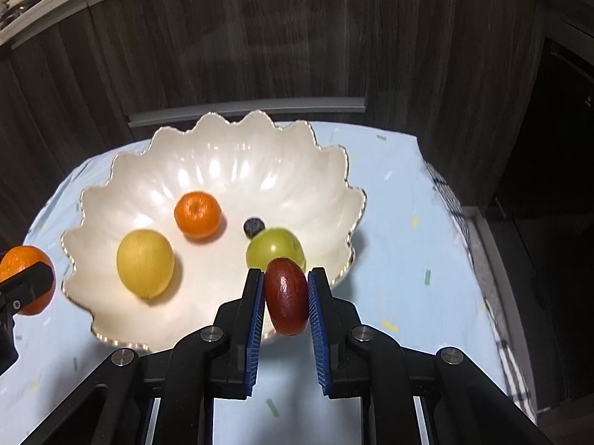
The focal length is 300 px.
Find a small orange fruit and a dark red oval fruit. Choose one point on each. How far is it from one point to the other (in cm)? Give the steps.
Small orange fruit: pixel (196, 212), depth: about 27.0 cm
Dark red oval fruit: pixel (284, 279), depth: about 11.2 cm
Gap in the image plane: about 8.5 cm
Depth gap = 27.0 - 11.2 = 15.8 cm
Total distance = sqrt(gap in the image plane^2 + depth gap^2) = sqrt(8.5^2 + 15.8^2) = 17.9 cm
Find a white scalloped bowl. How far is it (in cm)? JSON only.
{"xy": [263, 170], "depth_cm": 32.9}
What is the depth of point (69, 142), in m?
0.716
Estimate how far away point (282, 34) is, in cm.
50.5
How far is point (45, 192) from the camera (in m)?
0.738
